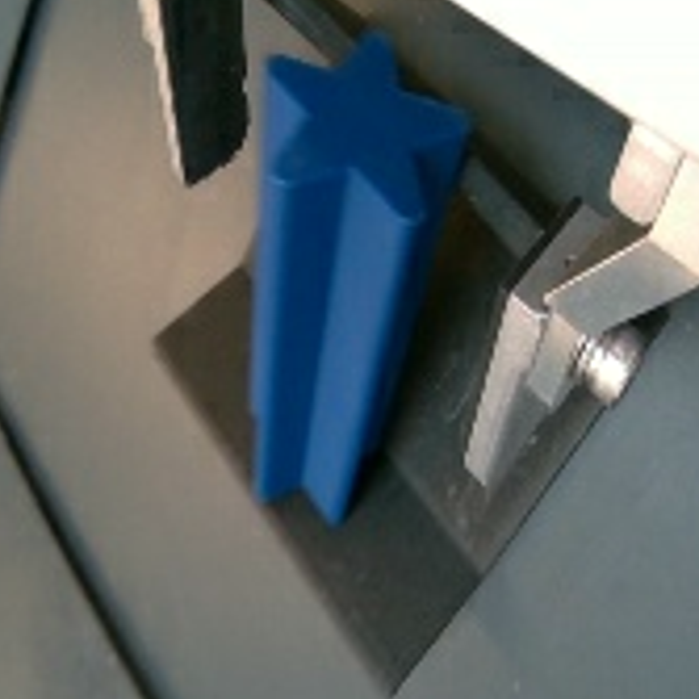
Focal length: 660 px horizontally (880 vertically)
**Point column 391, row 613 and point column 85, row 357: which one is nearer to the camera?**
Point column 391, row 613

**Point column 223, row 6 — depth? Roughly is fine.**
Roughly 0.14m

**How far does the single star-ended peg at pixel column 341, row 265 lie from the point of view of this shot? Roughly is fine.**
Roughly 0.14m

